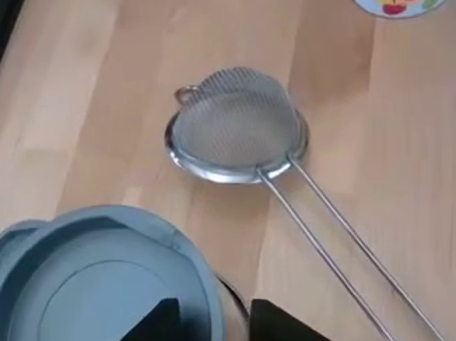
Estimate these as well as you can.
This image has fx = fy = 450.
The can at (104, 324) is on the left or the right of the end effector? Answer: Left for the can at (104, 324).
